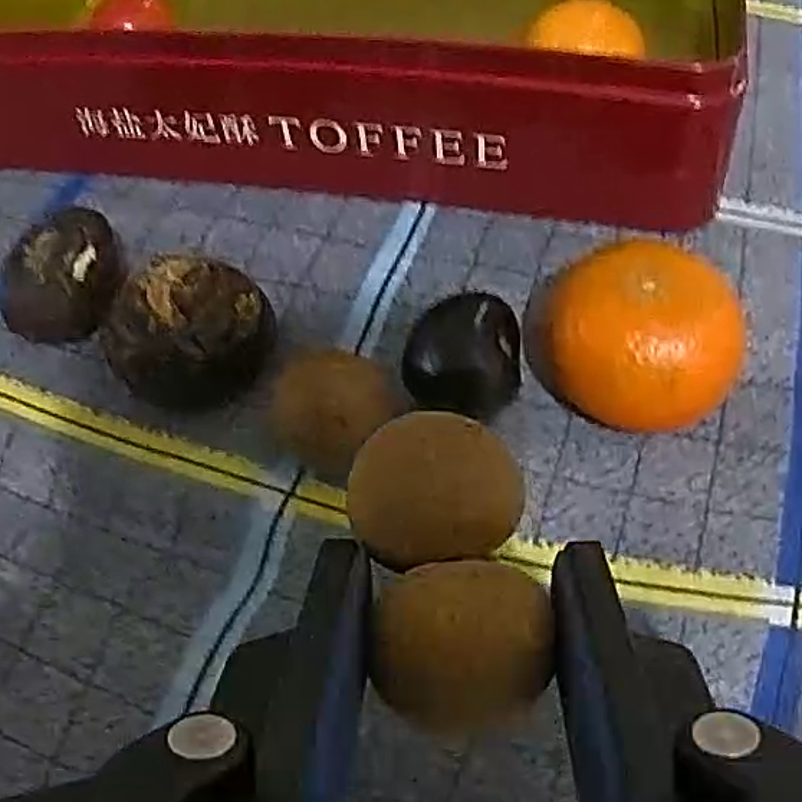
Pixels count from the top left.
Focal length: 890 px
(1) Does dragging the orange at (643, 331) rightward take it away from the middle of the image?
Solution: yes
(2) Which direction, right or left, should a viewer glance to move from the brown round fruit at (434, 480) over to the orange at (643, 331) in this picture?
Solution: right
